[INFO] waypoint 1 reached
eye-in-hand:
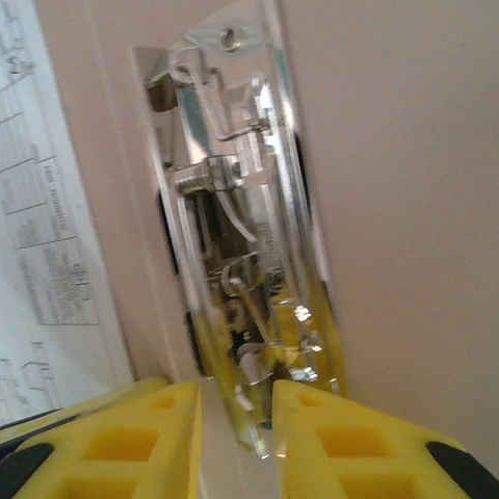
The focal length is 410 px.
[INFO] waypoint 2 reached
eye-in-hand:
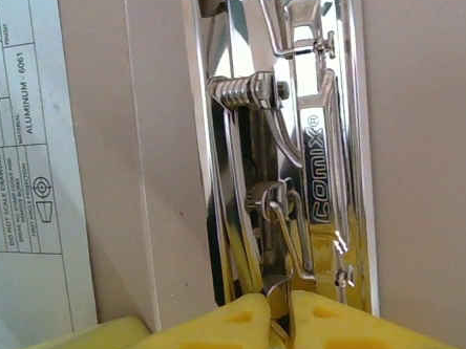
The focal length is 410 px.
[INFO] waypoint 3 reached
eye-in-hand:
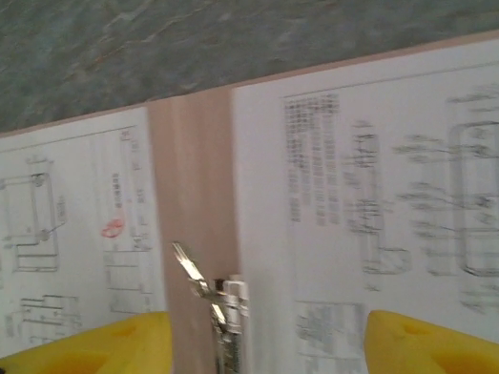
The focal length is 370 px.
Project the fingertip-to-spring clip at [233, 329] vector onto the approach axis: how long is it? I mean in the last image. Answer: 0.085 metres
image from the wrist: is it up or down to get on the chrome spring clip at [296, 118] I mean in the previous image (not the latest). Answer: up
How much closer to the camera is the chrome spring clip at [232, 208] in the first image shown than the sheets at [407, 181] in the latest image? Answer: 0.076 metres
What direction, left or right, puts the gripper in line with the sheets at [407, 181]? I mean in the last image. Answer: right
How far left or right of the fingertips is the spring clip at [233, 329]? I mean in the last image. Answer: 0.020 metres to the left
